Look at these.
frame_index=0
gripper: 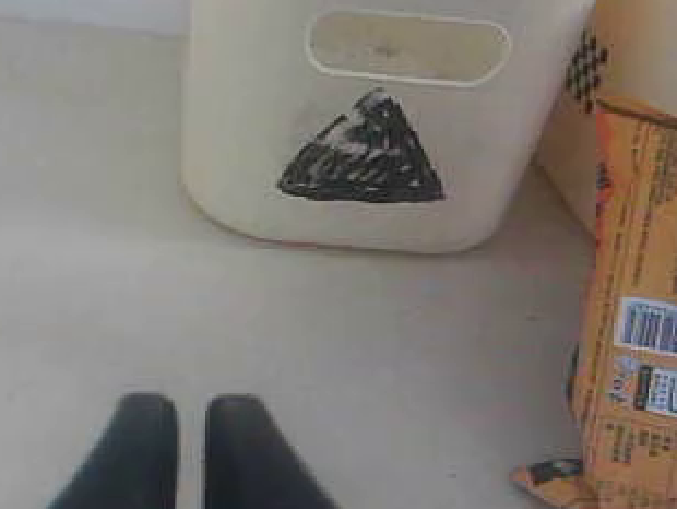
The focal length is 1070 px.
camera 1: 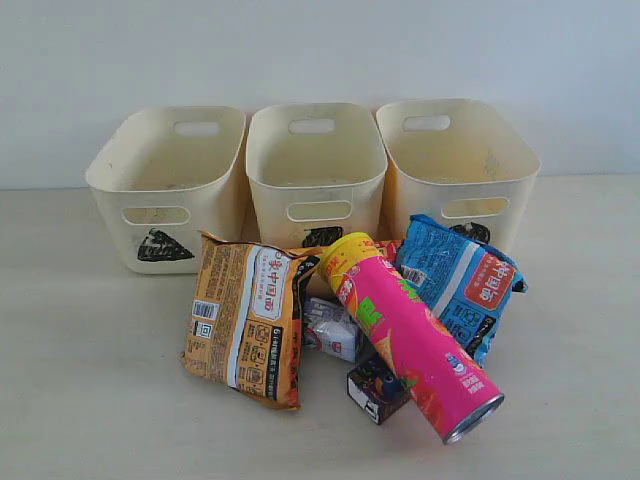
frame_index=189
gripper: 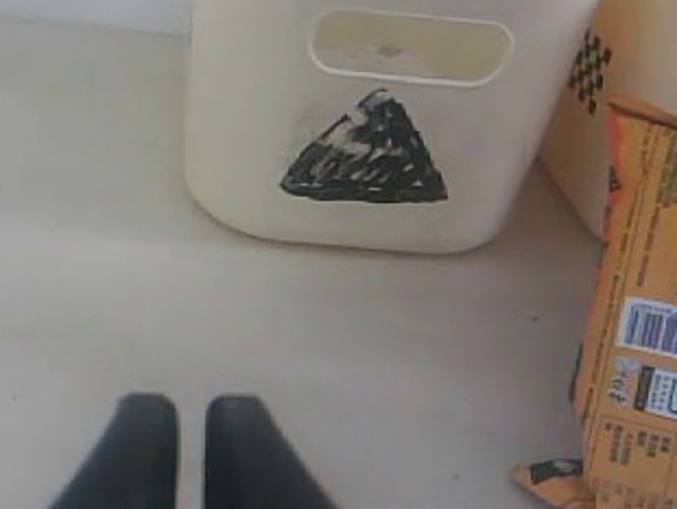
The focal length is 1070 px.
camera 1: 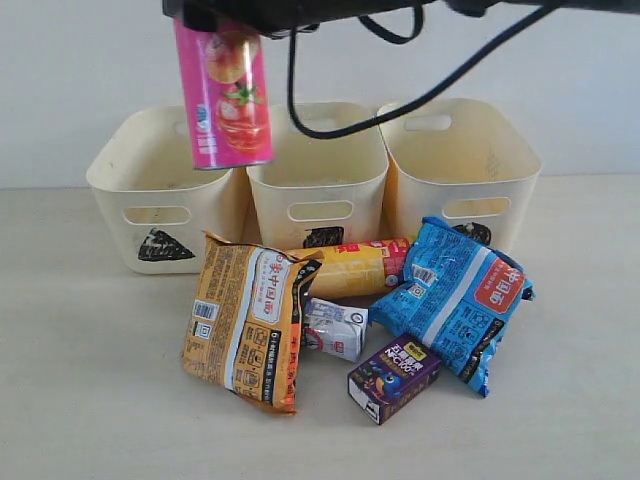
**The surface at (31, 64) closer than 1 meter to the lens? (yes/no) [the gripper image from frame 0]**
Yes.

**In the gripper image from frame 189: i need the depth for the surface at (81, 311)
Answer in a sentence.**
The camera is separated from the surface at (81, 311) by 0.408 meters.

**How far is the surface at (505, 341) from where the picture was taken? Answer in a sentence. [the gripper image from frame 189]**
The picture puts the surface at (505, 341) at a depth of 0.443 meters.

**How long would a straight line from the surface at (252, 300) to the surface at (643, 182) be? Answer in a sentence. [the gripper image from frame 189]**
Taking depth into account, the surface at (252, 300) and the surface at (643, 182) are 0.164 meters apart.

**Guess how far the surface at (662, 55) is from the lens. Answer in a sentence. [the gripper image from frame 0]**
The estimated depth of the surface at (662, 55) from the camera is 0.466 meters.

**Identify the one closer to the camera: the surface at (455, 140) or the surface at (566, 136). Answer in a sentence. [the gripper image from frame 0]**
Between the surface at (455, 140) and the surface at (566, 136), the one more in the foreground is the surface at (455, 140).

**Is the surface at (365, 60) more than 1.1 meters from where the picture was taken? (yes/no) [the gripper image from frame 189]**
No.

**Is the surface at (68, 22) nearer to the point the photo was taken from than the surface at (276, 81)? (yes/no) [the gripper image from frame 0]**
No.

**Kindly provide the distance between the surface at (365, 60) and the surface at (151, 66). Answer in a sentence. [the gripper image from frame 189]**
The Euclidean distance from the surface at (365, 60) to the surface at (151, 66) measures 0.131 meters.

